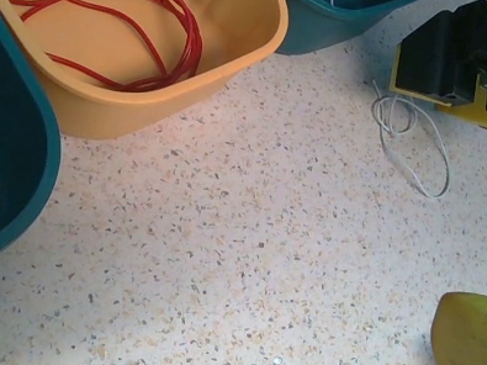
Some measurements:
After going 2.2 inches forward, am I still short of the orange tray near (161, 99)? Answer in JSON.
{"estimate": true}
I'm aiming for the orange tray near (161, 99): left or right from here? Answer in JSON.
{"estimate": "left"}
